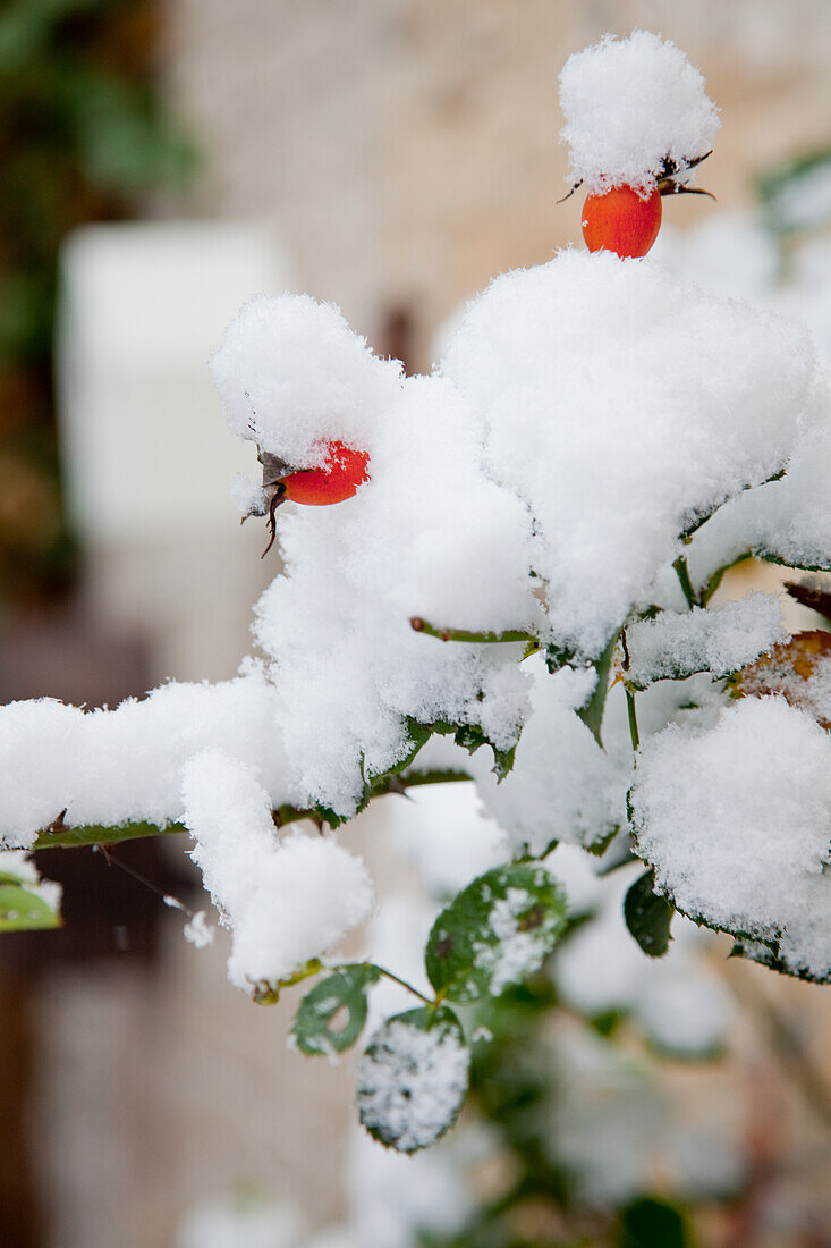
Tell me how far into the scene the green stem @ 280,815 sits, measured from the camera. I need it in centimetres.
25.9

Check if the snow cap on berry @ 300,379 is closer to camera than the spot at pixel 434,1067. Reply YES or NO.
YES

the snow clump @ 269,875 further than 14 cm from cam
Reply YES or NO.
YES

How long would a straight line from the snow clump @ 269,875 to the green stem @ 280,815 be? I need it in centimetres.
2.9

